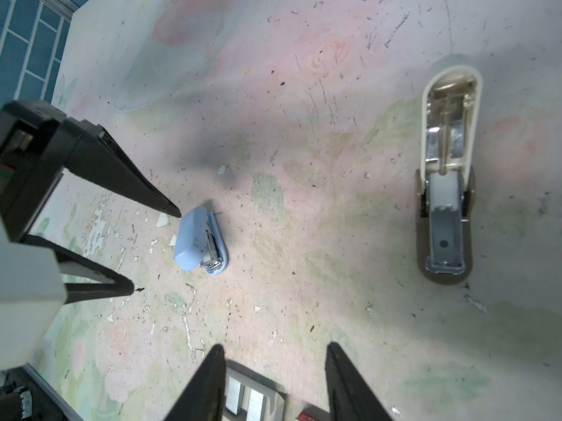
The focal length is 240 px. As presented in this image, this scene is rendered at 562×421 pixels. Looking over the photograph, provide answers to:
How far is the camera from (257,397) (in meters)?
0.184

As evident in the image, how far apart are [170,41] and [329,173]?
0.322 meters

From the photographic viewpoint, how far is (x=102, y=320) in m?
0.301

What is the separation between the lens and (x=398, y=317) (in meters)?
0.157

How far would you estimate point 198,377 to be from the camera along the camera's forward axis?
72 millimetres

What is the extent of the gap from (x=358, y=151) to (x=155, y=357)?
0.281 meters

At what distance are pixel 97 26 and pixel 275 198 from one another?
581mm

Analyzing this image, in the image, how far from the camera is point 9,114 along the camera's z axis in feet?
0.341

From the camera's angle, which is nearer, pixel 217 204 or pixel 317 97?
pixel 317 97

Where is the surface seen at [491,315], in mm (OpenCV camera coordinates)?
(119, 56, 137)

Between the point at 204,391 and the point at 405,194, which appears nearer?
the point at 204,391

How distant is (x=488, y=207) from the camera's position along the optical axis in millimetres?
148

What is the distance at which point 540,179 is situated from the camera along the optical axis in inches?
5.53

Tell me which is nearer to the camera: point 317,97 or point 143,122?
point 317,97

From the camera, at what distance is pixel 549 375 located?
123 mm

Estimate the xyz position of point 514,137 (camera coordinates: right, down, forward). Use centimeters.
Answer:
(13.9, -4.1, 14.9)

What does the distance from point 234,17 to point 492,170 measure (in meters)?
0.302
